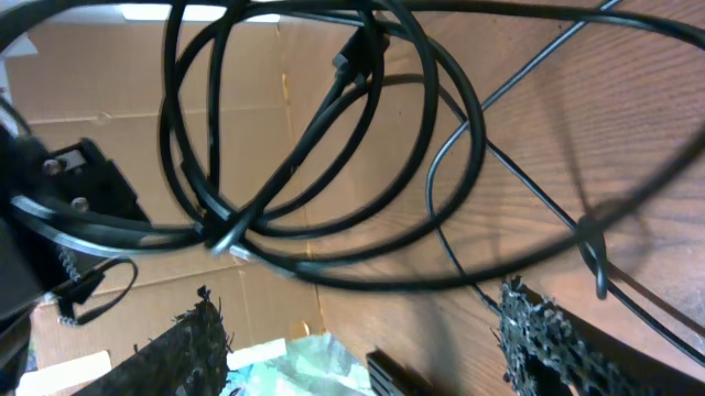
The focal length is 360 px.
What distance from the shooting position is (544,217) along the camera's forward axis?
9.57 inches

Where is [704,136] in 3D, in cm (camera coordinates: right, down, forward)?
(15.8, -2.7, 15.8)

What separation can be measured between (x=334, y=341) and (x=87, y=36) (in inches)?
36.64

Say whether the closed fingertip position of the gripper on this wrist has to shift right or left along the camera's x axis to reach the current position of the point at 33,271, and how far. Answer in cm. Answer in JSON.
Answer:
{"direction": "left", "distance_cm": 12.6}

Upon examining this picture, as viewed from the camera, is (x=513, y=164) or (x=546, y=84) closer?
(x=546, y=84)

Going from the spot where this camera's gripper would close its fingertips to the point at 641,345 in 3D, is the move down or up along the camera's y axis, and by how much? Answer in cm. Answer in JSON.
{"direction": "down", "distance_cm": 4.8}

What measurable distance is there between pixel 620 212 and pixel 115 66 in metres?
0.958

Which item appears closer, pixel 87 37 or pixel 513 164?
pixel 513 164

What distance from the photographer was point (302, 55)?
0.748 meters

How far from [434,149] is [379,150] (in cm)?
12.5

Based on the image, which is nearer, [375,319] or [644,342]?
[644,342]

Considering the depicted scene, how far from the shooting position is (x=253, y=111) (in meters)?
0.896

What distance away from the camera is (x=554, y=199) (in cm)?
23.4

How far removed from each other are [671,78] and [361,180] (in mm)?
399

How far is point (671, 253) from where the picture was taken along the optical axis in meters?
0.176

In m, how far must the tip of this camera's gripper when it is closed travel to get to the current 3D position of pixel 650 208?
0.180

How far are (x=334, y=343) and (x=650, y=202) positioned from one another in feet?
2.875

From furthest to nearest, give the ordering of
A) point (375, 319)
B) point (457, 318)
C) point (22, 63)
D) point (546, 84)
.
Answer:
point (22, 63), point (375, 319), point (457, 318), point (546, 84)

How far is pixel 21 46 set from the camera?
0.747 m

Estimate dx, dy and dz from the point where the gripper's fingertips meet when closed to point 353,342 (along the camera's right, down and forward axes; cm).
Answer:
(0.8, 25.6, 61.3)

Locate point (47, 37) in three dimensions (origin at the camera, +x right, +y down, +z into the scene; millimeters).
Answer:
(-649, -342, 763)

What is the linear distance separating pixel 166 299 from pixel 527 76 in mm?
842

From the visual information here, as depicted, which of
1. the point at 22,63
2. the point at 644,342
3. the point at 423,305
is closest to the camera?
the point at 644,342

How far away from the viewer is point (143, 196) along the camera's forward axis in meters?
0.803

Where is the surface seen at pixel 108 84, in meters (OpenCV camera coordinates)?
(-0.539, -0.252, 0.793)

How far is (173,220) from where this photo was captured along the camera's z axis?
82.1 cm

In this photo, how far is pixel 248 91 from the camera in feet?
2.933
